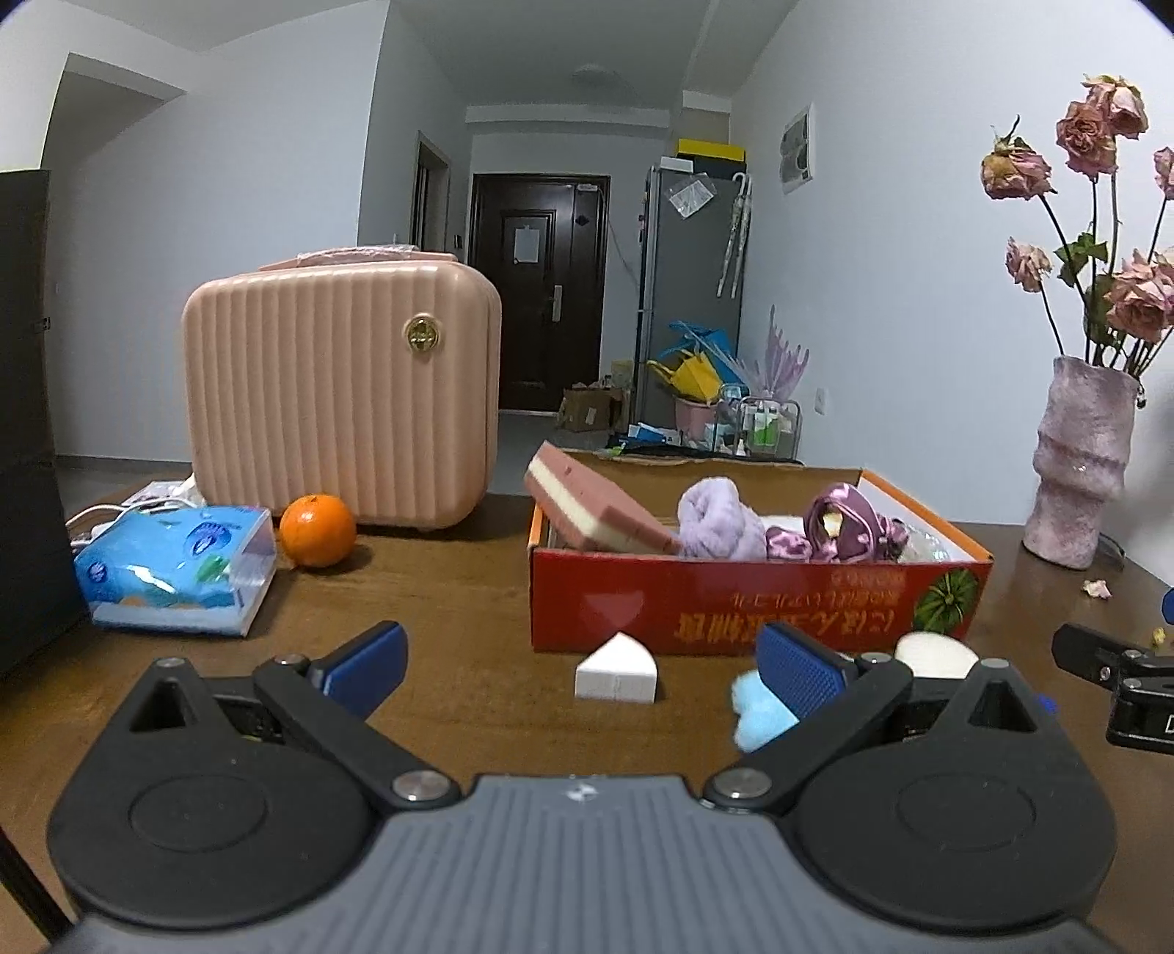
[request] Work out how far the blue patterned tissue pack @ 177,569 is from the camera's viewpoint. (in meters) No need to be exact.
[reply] 0.28
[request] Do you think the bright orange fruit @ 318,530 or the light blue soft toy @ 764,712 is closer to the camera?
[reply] light blue soft toy
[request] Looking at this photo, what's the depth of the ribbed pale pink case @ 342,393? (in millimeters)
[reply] 428
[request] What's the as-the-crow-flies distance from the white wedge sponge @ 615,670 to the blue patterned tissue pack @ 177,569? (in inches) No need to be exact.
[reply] 11
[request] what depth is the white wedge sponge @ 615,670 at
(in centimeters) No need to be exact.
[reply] 29
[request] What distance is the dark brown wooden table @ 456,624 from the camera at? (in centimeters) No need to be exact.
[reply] 35
